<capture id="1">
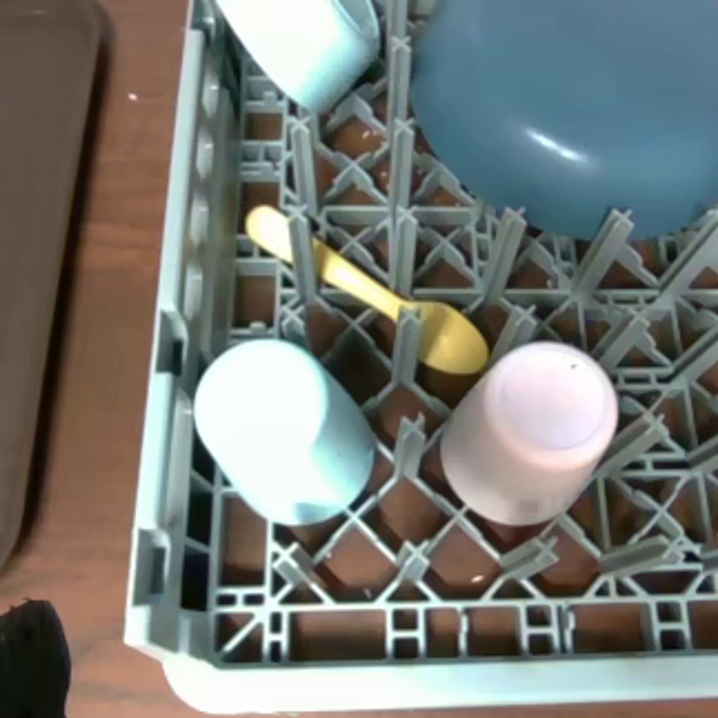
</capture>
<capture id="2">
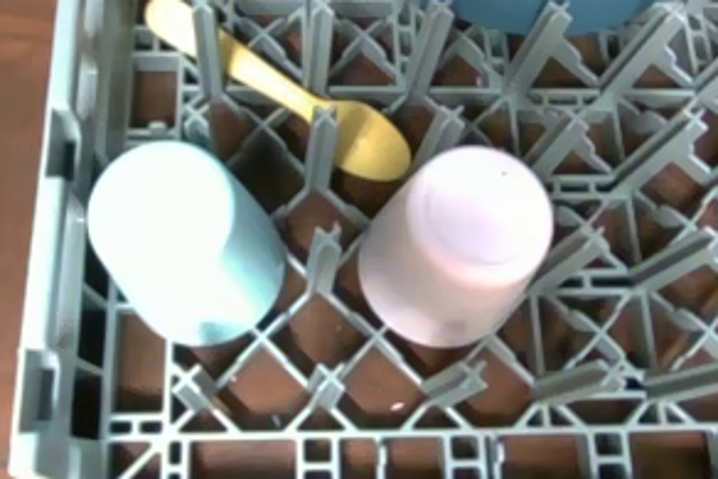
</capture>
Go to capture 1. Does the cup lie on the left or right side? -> right
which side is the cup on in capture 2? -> left
